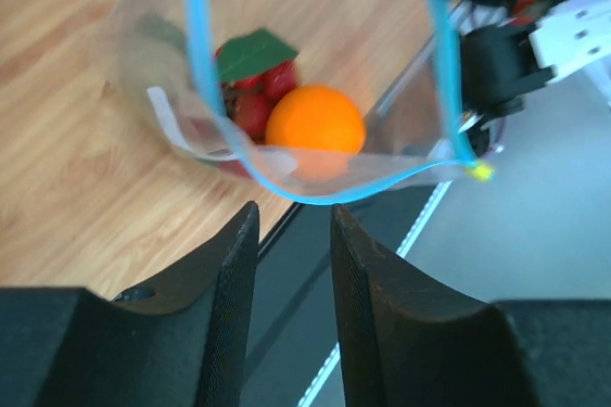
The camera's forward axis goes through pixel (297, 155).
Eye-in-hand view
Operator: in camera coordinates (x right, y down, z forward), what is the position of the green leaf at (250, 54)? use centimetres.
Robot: (-3.4, -7.3, 30.8)
